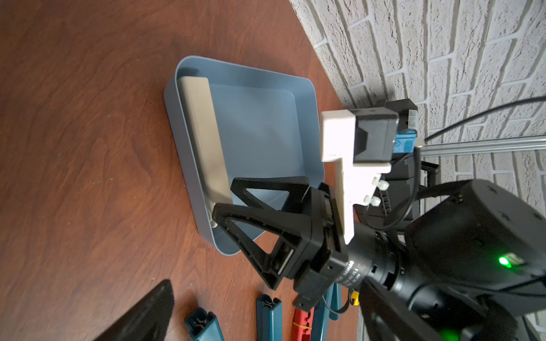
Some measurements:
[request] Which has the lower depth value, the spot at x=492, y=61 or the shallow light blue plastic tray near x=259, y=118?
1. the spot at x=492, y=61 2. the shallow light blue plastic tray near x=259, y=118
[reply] 2
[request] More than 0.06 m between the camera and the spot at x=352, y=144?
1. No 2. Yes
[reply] 2
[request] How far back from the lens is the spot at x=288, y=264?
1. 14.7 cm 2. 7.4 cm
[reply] 1
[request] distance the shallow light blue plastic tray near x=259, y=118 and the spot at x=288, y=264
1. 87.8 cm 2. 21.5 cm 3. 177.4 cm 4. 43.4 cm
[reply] 2
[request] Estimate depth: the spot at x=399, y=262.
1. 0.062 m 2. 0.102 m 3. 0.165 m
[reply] 3
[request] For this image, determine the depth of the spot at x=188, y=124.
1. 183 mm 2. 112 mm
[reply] 1
